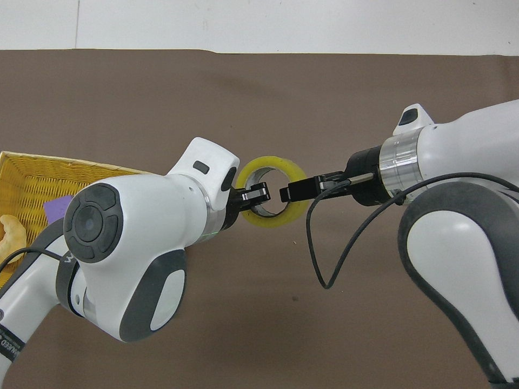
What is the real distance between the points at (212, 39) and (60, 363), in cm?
84.2
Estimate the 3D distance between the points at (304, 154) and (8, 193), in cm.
68.7
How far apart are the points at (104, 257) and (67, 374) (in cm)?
64.5
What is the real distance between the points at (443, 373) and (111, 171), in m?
0.870
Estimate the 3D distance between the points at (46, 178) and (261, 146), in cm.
50.9
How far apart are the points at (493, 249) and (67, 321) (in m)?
0.820
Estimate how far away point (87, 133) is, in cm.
89.3
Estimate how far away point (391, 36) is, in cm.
94.2
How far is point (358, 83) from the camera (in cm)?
92.6
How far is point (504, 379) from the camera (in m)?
0.280
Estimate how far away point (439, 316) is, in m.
0.848
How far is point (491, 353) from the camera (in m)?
0.285
